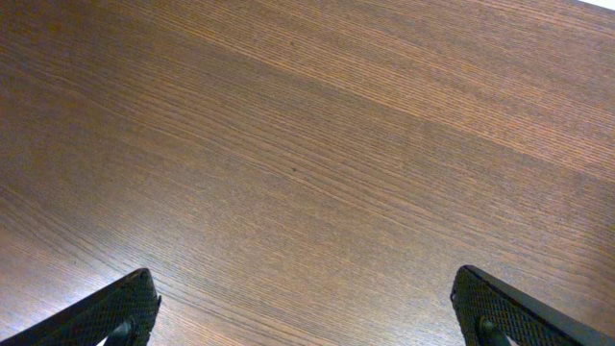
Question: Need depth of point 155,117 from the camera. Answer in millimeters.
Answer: Approx. 339 mm.

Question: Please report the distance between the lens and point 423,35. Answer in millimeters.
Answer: Approx. 306 mm.

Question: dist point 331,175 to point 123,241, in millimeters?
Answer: Approx. 240 mm.

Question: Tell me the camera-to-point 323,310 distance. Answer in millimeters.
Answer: Approx. 315 mm.

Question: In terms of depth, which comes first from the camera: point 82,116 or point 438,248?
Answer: Point 438,248.

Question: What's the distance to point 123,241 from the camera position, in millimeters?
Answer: Approx. 342 mm.

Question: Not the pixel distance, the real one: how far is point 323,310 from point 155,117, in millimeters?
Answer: Approx. 272 mm.

